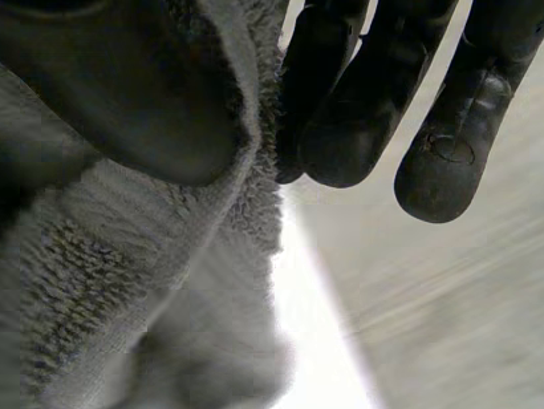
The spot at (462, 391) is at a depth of 52.7 cm.
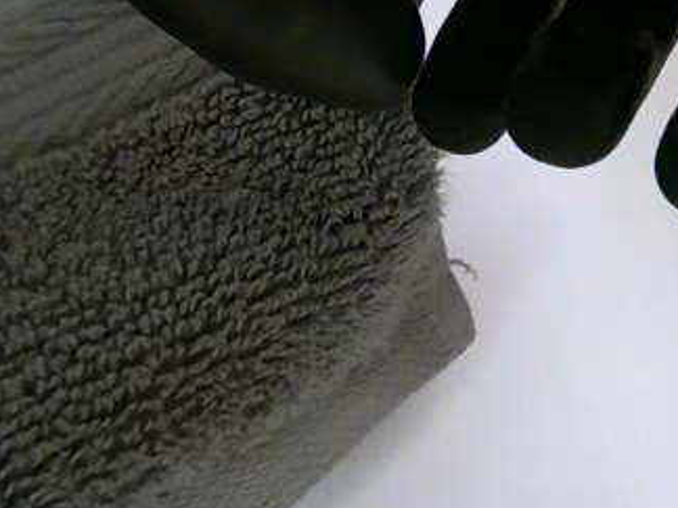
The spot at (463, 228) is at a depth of 28.7 cm.
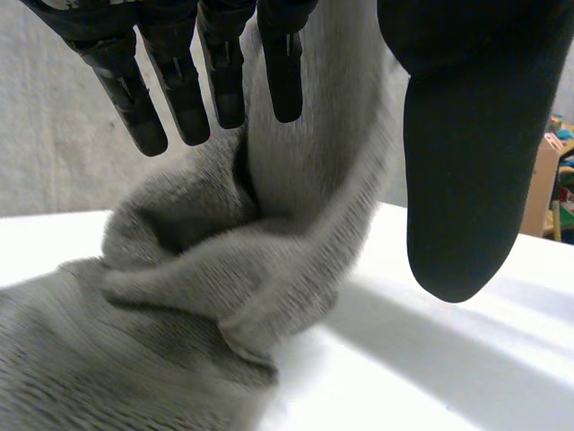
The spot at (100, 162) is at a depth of 61.6 cm.
